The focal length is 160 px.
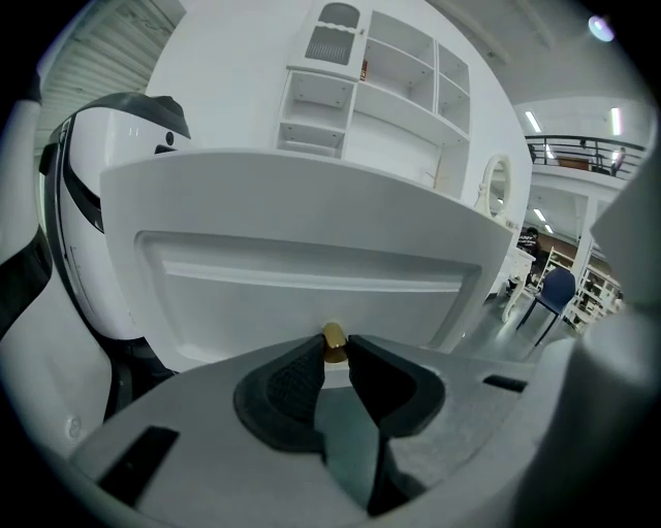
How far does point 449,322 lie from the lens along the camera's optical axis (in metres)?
0.143

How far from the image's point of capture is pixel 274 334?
109 mm

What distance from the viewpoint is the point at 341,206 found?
0.088 meters

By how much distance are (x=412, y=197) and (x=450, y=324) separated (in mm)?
147

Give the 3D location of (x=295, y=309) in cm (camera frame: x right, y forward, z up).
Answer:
(-2.6, 10.8, -3.4)

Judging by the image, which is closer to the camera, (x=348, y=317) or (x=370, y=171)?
(x=370, y=171)

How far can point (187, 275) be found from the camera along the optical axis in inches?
3.51

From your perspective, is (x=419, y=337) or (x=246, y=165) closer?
(x=246, y=165)

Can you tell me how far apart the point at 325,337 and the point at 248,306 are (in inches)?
2.35

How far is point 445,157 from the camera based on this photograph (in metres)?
0.729

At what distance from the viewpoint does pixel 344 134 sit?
20.13 inches

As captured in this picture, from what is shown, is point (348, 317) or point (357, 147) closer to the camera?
point (348, 317)

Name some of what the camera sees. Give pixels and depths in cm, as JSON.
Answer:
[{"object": "small gold knob", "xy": [334, 340], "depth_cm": 10.2}]

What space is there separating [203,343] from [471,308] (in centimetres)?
27.0

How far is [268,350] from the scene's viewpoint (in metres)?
0.073

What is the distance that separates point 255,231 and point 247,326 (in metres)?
0.073

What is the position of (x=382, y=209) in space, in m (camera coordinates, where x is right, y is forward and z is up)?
(0.032, 0.093, 0.034)

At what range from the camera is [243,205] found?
7.7 centimetres
